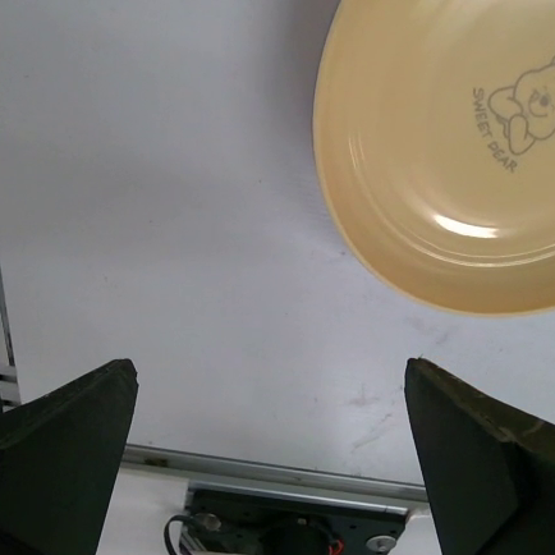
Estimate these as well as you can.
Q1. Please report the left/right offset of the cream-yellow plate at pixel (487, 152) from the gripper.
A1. 9.9 cm to the right or so.

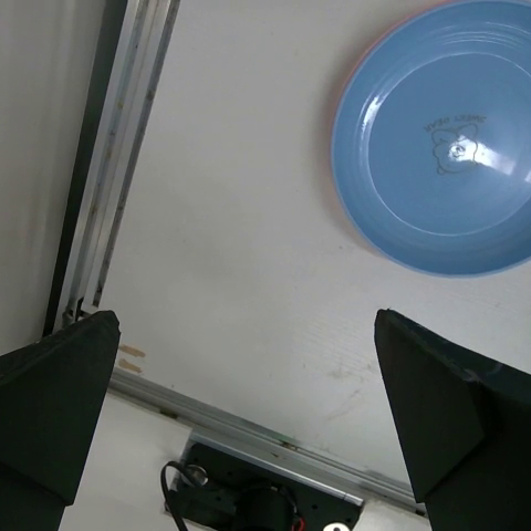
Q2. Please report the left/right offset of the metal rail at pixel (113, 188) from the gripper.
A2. 13.5 cm to the left or so.

